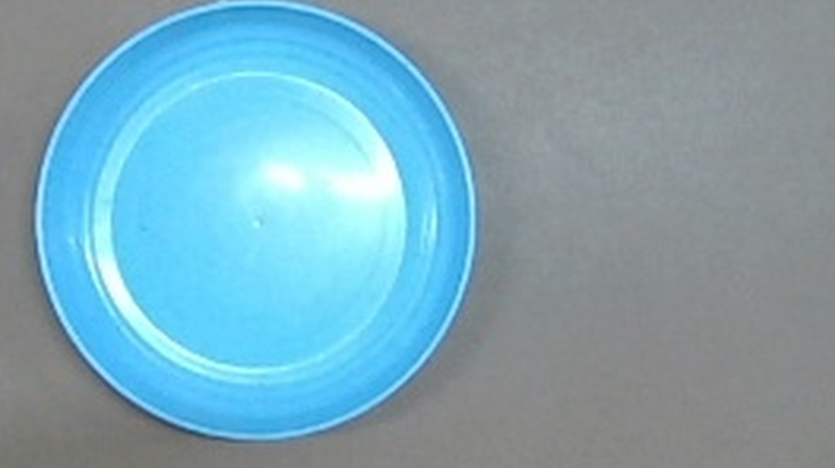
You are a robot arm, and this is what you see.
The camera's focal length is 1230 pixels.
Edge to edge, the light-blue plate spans 198 millimeters.
